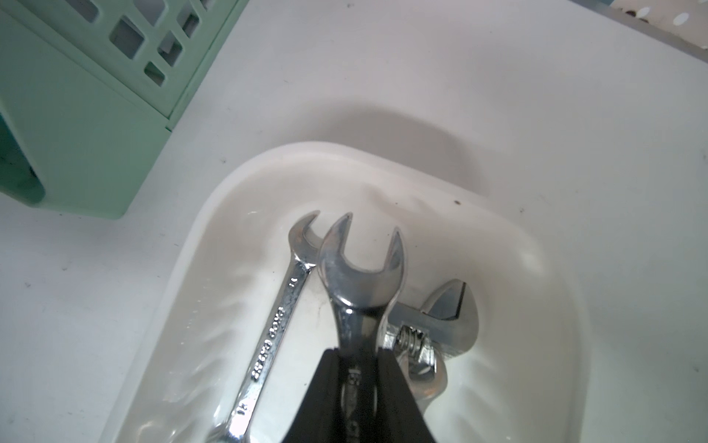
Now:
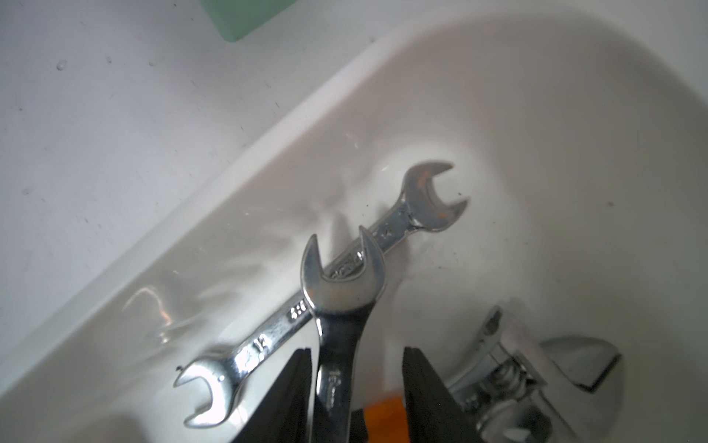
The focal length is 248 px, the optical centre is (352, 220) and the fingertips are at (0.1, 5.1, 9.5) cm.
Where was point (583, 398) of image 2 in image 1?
[454, 325]
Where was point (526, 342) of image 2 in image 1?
[406, 311]
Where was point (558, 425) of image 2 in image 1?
[444, 352]
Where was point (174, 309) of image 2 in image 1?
[173, 421]
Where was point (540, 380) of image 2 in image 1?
[424, 330]
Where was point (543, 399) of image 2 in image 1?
[431, 340]
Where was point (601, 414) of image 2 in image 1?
[468, 328]
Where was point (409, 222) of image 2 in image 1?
[304, 268]
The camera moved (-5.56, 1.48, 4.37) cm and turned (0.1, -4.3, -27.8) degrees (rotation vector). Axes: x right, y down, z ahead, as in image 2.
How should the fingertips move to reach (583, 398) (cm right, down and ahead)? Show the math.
Match in image 1: (454, 325)
Lens distortion: small
Corrected for the turn = (454, 325) rotated by (-0.1, 4.3, 27.8) degrees = (412, 369)
Parallax in x = 412 − 583 = -171 px
Pixels from centre = 412 − 352 = 60 px
Depth = (focal length × move right − pixels from centre × move ahead) ÷ parallax = (248 × (-5.56) − 60 × 4.37) ÷ (-171) = (-1378.88 − 262.2) ÷ (-171) = -1641.08 ÷ (-171) = 9.6 cm
Right of the camera ≈ 9.0 cm
Down from the camera ≈ 6.5 cm
Offset = (right, down, depth) − fingertips = (9.0, 6.5, 9.6) − (0.1, 5.1, 9.5) = (8.9, 1.4, 0.1) cm
Between the fingers? no
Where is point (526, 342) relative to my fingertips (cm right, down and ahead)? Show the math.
Match in image 1: (406, 311)
Lens distortion: small
Corrected for the turn = (406, 311) rotated by (-0.1, 4.3, 27.8) degrees = (375, 332)
Parallax in x = 375 − 526 = -151 px
Pixels from centre = 375 − 352 = 23 px
Depth = (focal length × move right − pixels from centre × move ahead) ÷ parallax = (248 × (-5.56) − 23 × 4.37) ÷ (-151) = (-1378.88 − 100.51) ÷ (-151) = -1479.39 ÷ (-151) = 9.8 cm
Right of the camera ≈ 6.9 cm
Down from the camera ≈ 4.5 cm
Offset = (right, down, depth) − fingertips = (6.9, 4.5, 9.8) − (0.1, 5.1, 9.5) = (6.8, -0.6, 0.3) cm
Between the fingers? no
